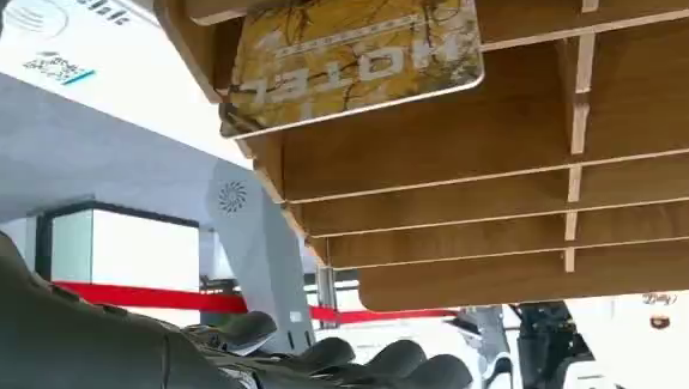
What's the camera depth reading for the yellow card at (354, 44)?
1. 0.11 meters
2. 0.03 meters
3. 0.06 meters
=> 1.
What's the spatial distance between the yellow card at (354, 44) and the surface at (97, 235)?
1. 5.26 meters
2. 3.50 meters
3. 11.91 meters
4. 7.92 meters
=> 2.
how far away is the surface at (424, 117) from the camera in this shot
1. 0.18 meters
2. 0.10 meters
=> 1.
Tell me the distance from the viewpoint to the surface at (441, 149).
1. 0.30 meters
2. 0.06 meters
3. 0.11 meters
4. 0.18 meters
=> 4.
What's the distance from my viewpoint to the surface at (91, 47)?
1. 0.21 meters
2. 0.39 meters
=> 1.
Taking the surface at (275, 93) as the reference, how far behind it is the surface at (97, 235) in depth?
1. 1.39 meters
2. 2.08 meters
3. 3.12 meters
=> 3.
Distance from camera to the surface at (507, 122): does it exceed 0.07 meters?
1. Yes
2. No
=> 1.
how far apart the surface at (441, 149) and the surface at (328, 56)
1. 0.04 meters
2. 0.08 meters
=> 2.
